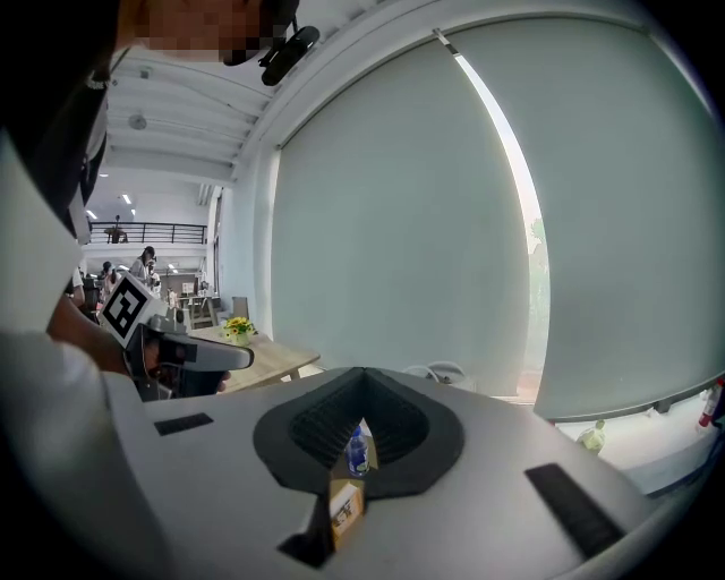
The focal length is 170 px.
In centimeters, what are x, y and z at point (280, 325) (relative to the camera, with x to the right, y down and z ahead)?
(-72.1, 35.5, 137.3)

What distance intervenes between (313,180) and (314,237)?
43.1 cm

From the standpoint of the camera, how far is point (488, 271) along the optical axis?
22.17 inches

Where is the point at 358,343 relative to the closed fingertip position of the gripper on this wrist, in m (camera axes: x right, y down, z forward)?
(-0.026, 0.277, 0.819)

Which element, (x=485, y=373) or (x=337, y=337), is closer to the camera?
(x=485, y=373)

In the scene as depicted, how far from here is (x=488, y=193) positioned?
52.6 cm

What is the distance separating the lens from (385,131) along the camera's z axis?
74.1 cm

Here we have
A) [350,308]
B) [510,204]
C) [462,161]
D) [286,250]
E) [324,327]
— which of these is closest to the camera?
[510,204]

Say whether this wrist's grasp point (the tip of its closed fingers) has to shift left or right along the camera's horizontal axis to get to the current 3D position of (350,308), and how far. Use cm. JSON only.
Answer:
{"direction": "left", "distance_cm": 6.9}

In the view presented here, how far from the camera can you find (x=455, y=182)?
0.591 meters

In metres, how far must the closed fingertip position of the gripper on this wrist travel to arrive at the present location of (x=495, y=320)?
0.687

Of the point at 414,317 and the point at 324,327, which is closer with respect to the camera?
the point at 414,317

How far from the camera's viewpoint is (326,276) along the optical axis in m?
1.036

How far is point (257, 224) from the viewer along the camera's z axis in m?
1.365

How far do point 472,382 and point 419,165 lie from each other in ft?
3.210

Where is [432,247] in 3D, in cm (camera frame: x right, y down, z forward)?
(28.1, -15.4, 68.0)

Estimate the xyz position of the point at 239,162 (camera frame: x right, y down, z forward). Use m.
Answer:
(-1.664, -1.627, 1.708)

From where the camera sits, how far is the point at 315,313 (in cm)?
110.6

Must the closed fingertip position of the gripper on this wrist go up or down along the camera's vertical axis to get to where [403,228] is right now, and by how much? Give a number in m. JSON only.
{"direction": "up", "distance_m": 0.307}

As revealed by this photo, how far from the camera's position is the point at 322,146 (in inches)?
41.01

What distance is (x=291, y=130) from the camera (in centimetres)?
129.2

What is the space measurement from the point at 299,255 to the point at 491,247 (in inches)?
44.74

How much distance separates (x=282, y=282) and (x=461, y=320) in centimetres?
127.3

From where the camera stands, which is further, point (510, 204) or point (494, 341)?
point (494, 341)

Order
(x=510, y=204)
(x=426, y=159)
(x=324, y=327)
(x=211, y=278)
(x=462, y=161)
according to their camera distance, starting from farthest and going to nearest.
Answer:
1. (x=211, y=278)
2. (x=324, y=327)
3. (x=426, y=159)
4. (x=462, y=161)
5. (x=510, y=204)

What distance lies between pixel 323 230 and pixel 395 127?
72.1 cm

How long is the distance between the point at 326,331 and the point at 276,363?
1.348ft
